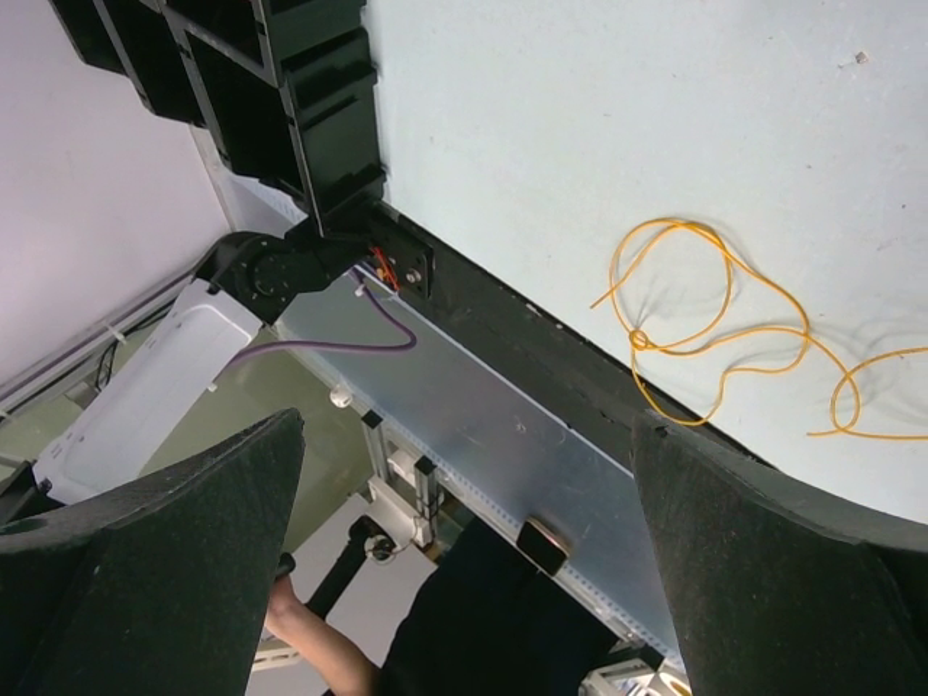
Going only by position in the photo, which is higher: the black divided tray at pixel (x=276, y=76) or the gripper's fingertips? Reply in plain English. In the photo, the black divided tray at pixel (x=276, y=76) appears higher than the gripper's fingertips.
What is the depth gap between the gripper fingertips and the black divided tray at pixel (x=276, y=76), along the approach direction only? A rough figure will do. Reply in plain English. The forward distance from the fingertips along the approach axis to the black divided tray at pixel (x=276, y=76) is 10 inches.
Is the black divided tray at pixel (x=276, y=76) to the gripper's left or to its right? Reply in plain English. To reach the black divided tray at pixel (x=276, y=76), the hand has to go left.
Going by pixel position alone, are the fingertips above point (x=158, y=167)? No.
